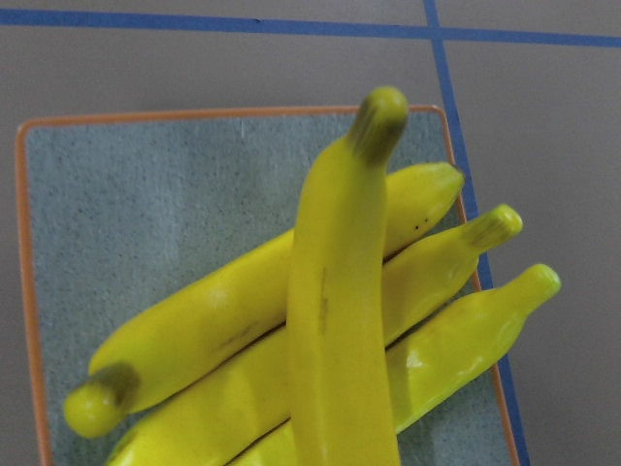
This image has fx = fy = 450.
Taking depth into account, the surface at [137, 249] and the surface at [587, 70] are 37.9 cm apart.
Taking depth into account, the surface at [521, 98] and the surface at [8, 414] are 38.6 cm apart.
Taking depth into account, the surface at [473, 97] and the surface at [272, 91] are 15.1 cm apart.
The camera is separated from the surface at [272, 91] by 28.8 cm.
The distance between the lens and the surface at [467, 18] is 34.3 cm.
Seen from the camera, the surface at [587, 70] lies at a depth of 37.0 cm.
